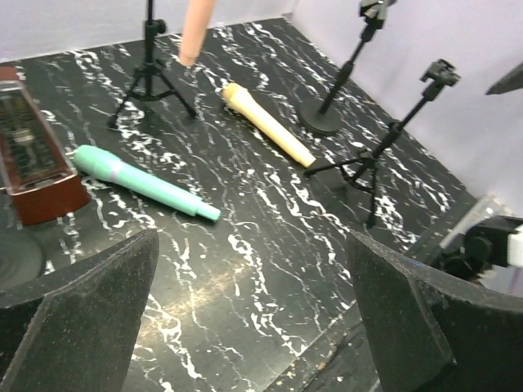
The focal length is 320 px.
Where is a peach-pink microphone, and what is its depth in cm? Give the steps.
Pixel: (193, 18)
Edges: (184, 28), (205, 34)
Apparent span = sqrt((205 - 184)^2 + (34 - 28)^2) = 22 px
True span ≈ 3.1 cm
Depth = focal length * true span / apparent span = 320 * 3.1 / 22 = 45.1 cm
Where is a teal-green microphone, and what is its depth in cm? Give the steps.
Pixel: (96, 162)
Edges: (75, 151), (215, 221)
Apparent span = sqrt((215 - 75)^2 + (221 - 151)^2) = 157 px
True span ≈ 23.4 cm
Depth = focal length * true span / apparent span = 320 * 23.4 / 157 = 47.7 cm
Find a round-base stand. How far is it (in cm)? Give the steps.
Pixel: (325, 124)
Edges: (299, 106), (339, 129)
Apparent span = sqrt((339 - 299)^2 + (129 - 106)^2) = 46 px
True span ≈ 10.5 cm
Depth = focal length * true span / apparent span = 320 * 10.5 / 46 = 73.0 cm
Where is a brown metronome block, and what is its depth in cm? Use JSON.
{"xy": [44, 187], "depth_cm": 40.8}
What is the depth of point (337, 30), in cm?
88.1
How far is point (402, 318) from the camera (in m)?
0.09
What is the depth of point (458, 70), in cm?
69.2
